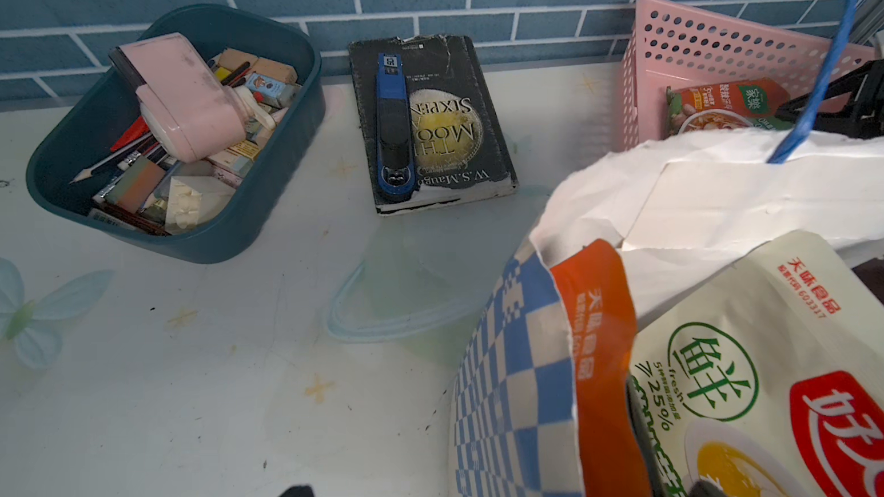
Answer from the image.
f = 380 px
Q1. A bar sliding in from the right side of the image would reach which one last, the blue handle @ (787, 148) or the black book?
A1. the black book

Q2. Explaining to a person looking back at the camera: is the black book on their right or left relative to the blue handle?
A2. right

Q3. Assuming the blue handle and the black book were identical in real size, which would cover more pixels, the black book or the blue handle?
A3. the blue handle

Q4. Sorting items by how far they are from the camera, farthest first, does the blue handle come after the black book?
A4. yes

Q5. Does the left half of the photo contain more or less of the pink basket @ (691, 46) than the right half?
A5. less

